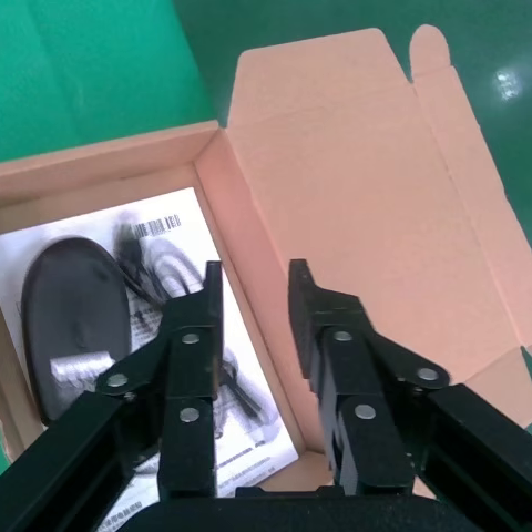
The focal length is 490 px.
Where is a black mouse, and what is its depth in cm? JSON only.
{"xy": [74, 298], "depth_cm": 29.5}
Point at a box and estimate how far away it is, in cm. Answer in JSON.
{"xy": [345, 180], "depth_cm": 33.5}
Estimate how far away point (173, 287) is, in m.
0.325
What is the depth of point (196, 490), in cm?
7.3
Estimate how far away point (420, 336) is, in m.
0.341
